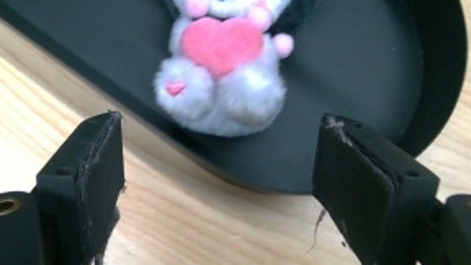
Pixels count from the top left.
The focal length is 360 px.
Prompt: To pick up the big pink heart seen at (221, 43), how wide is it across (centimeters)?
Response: 2.2 centimeters

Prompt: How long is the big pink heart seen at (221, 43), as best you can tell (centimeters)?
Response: 3.1 centimeters

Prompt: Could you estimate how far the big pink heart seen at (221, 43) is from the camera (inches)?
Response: 5.5 inches

